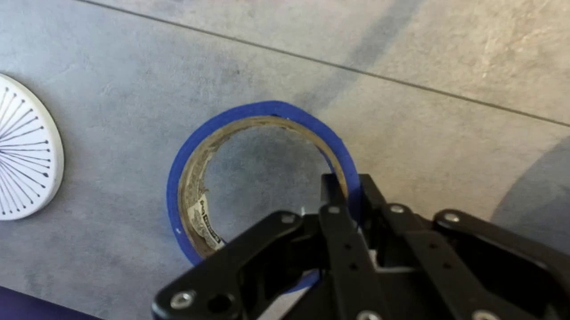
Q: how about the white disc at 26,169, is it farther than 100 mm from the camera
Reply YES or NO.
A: YES
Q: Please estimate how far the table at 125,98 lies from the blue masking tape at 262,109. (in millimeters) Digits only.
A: 112
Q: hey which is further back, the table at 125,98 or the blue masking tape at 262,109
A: table
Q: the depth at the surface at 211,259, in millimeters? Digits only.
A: 100
